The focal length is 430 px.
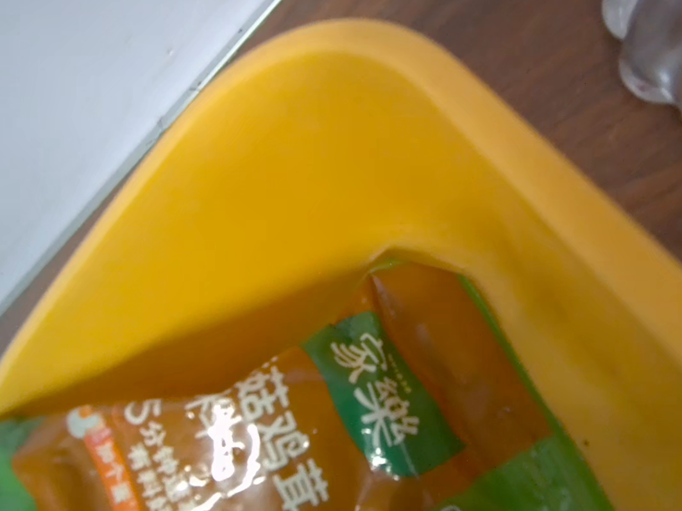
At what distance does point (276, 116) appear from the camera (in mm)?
98

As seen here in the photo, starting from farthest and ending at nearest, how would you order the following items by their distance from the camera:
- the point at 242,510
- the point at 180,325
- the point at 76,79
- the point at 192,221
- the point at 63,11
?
the point at 76,79 > the point at 63,11 > the point at 180,325 > the point at 192,221 > the point at 242,510

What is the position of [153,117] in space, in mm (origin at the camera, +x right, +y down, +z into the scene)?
(-111, -76, 280)

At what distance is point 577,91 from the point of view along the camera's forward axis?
0.383 feet

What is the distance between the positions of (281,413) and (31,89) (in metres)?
0.244

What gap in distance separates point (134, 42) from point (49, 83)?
0.167 feet

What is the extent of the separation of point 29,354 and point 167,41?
0.607 ft

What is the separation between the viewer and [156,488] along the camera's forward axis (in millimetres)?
98

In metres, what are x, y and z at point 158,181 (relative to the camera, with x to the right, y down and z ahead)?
(-0.040, -0.015, 0.103)

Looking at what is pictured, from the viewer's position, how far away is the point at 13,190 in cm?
29.3

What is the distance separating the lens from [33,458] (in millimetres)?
107

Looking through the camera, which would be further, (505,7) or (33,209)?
(33,209)

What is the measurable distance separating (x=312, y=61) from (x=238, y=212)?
42 millimetres

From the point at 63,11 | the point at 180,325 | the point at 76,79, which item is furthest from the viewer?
the point at 76,79

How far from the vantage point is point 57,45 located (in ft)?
0.791

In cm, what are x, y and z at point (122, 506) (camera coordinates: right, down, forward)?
(-4.9, 5.4, 9.8)

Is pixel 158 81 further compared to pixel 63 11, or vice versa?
pixel 158 81

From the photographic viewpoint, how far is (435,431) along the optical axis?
92 millimetres

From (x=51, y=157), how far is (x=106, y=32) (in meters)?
0.085

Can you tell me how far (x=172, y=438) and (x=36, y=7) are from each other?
0.713 ft

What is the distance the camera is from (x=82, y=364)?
0.128 meters

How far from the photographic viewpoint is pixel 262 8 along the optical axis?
0.243m

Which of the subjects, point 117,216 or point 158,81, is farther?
point 158,81
